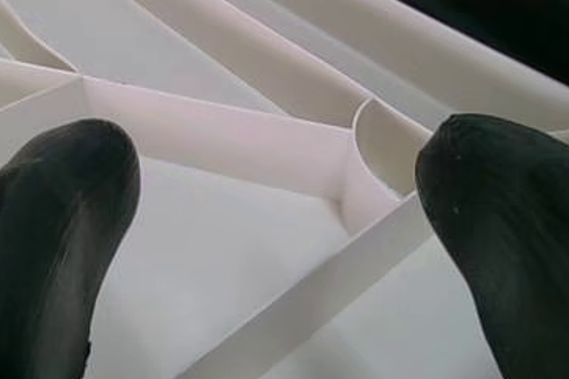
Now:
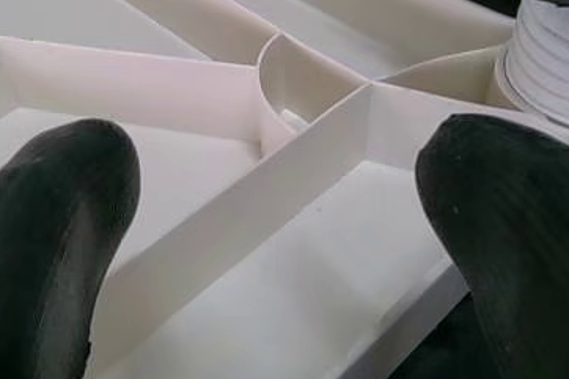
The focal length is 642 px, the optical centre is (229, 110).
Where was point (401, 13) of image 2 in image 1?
[478, 83]
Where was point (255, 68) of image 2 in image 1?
[350, 131]
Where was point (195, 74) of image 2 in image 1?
[285, 130]
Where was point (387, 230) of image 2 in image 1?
hidden
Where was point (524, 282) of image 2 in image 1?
on the gripper
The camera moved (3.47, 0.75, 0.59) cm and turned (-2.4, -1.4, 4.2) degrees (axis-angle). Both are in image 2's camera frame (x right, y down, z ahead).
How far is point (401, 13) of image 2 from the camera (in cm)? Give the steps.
Match in image 1: (478, 83)
Lens distortion: small
Without the rotation = (478, 83) rotated by (2.4, 1.4, -4.2) degrees = (493, 37)
Shift in x = 493 - 401 = 92 px
Pixels from centre = 493 - 229 = 264 px
Depth = (focal length * move right - pixels from centre * move ahead) / shift = (642 * 3.47 - 264 * 0.59) / 92 = (2227.74 - 155.76) / 92 = 2071.98 / 92 = 22.5 cm
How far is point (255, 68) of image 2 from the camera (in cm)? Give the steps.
Match in image 1: (350, 131)
Lens distortion: small
Without the rotation = (350, 131) rotated by (2.4, 1.4, -4.2) degrees = (367, 95)
Shift in x = 367 - 255 = 112 px
Pixels from centre = 367 - 229 = 138 px
Depth = (focal length * move right - pixels from centre * move ahead) / shift = (642 * 3.47 - 138 * 0.59) / 112 = (2227.74 - 81.42) / 112 = 2146.32 / 112 = 19.2 cm
